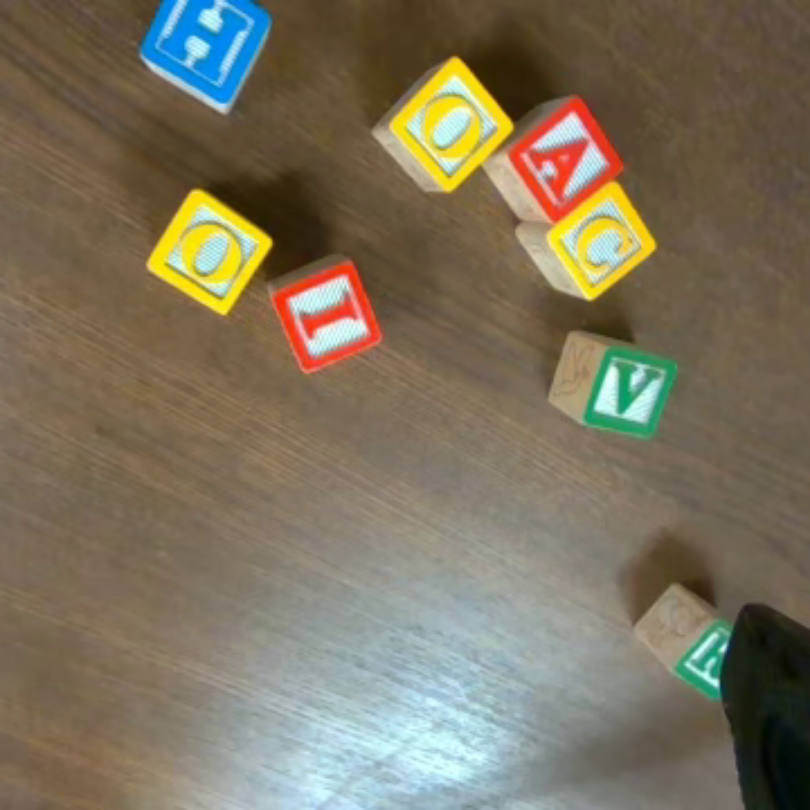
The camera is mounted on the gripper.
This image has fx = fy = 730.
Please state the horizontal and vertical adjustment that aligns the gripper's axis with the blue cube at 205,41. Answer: Translate 3.3 centimeters to the left and 7.5 centimeters up.
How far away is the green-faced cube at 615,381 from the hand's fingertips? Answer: About 20.5 centimeters from the green-faced cube at 615,381.
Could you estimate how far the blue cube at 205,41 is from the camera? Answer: Estimated at 21.8 centimeters.
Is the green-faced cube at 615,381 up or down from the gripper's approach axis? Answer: For pointing at the green-faced cube at 615,381, the required vertical shift in the gripper frame is down.
